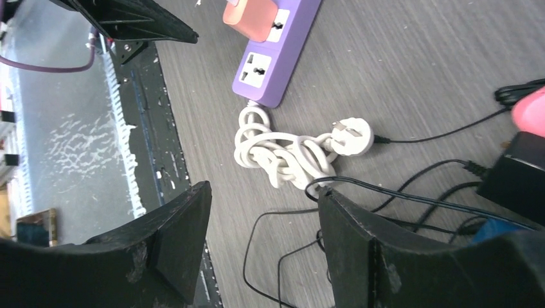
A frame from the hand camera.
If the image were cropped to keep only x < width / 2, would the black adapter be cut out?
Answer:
Yes.
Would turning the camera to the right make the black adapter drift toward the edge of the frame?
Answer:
No.
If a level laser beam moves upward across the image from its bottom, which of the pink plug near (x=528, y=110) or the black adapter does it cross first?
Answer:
The black adapter.
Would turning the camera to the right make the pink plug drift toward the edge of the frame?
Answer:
No.
